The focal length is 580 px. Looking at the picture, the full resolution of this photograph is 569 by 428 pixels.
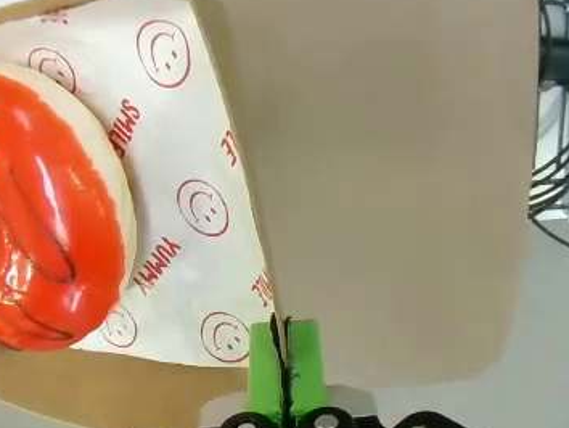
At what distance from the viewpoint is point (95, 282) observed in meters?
0.154

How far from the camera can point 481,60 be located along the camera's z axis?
0.371 metres

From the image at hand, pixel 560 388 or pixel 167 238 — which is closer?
pixel 167 238

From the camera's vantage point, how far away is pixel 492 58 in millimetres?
370

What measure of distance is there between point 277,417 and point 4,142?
9.7 cm

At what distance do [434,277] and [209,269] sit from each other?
316 millimetres

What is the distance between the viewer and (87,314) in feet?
0.520

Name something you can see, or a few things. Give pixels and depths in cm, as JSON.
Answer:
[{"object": "cardboard tray", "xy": [206, 103], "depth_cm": 14.5}, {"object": "red-glazed donut", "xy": [13, 206], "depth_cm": 14.3}]

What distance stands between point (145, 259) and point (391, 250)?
29.2 centimetres

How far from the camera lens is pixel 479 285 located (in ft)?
1.497

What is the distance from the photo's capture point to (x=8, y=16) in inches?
5.76

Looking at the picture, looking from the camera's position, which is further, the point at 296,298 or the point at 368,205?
the point at 296,298

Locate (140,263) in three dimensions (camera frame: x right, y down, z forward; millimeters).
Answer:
(-45, 16, 180)

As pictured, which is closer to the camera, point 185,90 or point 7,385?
point 185,90

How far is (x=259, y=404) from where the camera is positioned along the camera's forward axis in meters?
0.125

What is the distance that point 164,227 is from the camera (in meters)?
0.168

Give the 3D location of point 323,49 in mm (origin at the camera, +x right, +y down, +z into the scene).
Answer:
(27, -107, 369)

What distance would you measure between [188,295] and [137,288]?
0.019 m
